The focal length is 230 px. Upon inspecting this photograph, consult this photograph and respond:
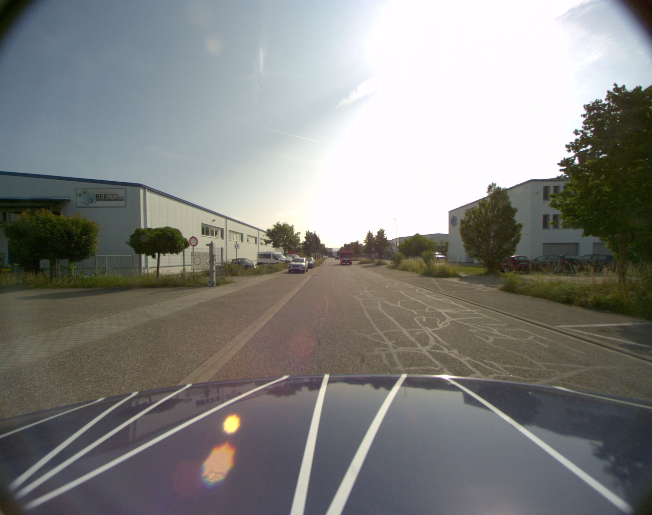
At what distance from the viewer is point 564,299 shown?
285 inches

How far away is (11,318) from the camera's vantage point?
6.29 meters

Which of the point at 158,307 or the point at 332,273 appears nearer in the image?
the point at 158,307

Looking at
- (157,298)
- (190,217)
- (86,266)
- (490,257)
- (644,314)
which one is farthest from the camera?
(190,217)

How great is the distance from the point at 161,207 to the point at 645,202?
92.3 ft

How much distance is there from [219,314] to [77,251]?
11626 mm

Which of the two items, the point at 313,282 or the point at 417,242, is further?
the point at 417,242

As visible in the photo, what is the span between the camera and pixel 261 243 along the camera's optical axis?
172 feet

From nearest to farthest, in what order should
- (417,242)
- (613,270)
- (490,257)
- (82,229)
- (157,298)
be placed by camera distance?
(613,270) < (157,298) < (82,229) < (490,257) < (417,242)

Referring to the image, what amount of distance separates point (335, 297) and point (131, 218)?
19.7 metres

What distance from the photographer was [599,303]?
250 inches

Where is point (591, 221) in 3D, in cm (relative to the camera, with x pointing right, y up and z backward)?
(779, 113, -675)

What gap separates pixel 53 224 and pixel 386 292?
17.0 metres

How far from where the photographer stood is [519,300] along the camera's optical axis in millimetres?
8525

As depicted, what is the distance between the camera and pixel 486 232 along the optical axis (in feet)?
53.8

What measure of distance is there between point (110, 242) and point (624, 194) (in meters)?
28.9

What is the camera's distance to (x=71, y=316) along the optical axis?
645 cm

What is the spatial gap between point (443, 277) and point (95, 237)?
2187cm

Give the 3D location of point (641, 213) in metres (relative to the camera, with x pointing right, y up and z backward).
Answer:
(7.55, 1.13, -5.51)

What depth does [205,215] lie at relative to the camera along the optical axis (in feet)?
94.6

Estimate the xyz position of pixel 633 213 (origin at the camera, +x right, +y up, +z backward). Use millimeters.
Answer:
(7521, 1136, -5634)

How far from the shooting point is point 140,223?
62.6 feet

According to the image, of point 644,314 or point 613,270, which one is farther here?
point 613,270
